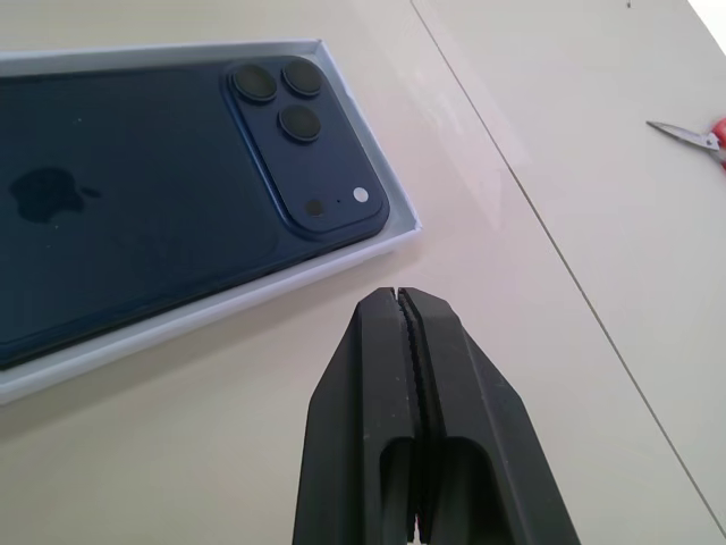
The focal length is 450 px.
distance from camera to the point at [557, 243]: 24.3 cm
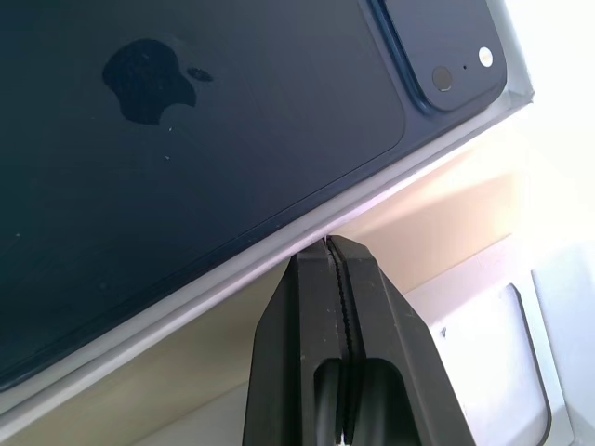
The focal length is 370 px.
distance from camera to the point at [467, 216]: 12.6 cm
